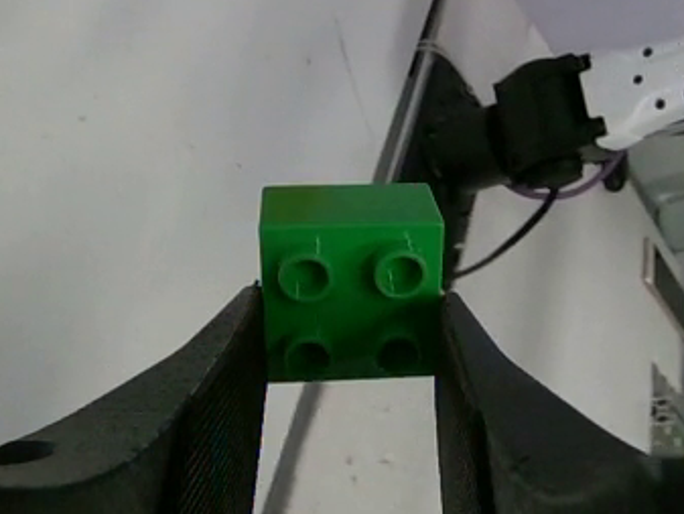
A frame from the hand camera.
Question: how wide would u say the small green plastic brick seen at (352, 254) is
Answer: 31 mm

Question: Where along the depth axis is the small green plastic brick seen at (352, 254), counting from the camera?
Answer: 137 mm

